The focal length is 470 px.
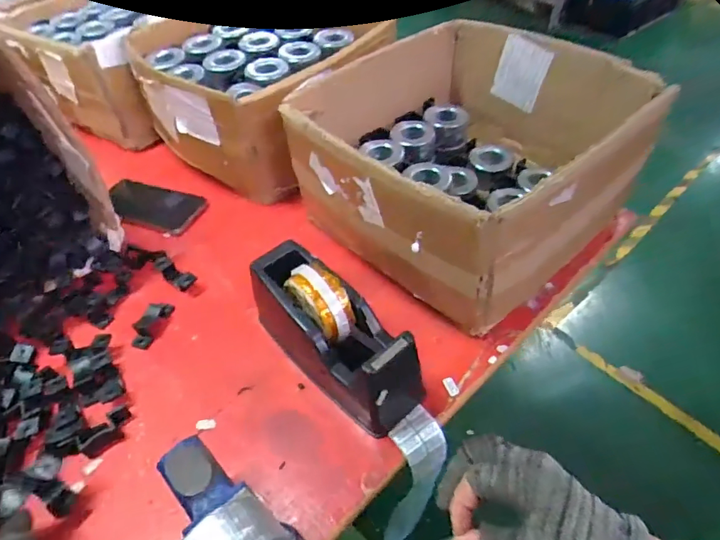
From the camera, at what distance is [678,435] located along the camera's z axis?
1361mm

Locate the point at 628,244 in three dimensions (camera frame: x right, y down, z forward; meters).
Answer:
(0.874, -0.083, 1.542)

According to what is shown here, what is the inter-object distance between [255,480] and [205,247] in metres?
0.34

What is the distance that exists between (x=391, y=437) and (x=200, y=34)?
27.38 inches

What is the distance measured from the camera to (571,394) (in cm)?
143.1

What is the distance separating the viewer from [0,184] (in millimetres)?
583

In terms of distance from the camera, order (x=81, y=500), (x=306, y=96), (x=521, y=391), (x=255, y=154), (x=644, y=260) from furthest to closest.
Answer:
(x=521, y=391) > (x=644, y=260) > (x=255, y=154) > (x=306, y=96) > (x=81, y=500)

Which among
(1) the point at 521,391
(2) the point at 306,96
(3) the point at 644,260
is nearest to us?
(2) the point at 306,96

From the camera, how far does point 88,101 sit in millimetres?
799

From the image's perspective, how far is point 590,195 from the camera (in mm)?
457

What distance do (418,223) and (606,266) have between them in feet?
4.31

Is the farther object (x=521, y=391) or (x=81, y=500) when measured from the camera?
(x=521, y=391)

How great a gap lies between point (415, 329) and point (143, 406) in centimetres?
31.1

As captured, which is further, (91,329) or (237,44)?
(237,44)

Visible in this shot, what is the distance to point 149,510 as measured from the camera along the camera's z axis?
0.42 m

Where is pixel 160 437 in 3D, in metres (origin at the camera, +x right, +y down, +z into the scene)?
(-0.198, 0.166, 0.470)

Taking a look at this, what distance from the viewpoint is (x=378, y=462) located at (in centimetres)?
43.2

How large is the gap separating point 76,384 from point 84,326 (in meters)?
0.09

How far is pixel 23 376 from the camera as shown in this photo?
50.0 centimetres

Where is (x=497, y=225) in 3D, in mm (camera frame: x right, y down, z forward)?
(114, -37, 392)

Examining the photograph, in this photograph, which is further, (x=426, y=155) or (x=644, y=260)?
(x=644, y=260)

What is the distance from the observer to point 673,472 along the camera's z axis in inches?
49.22

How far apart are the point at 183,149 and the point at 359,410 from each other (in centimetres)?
49.0
